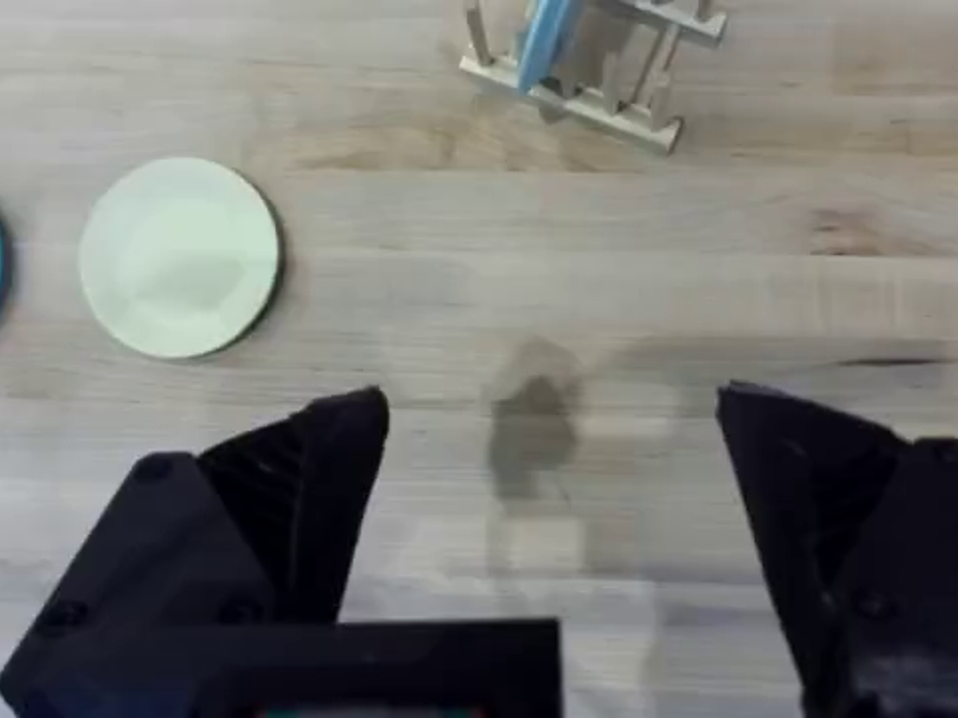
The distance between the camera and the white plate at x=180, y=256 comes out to 41.6 cm.
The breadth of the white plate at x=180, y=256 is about 11.4 cm.
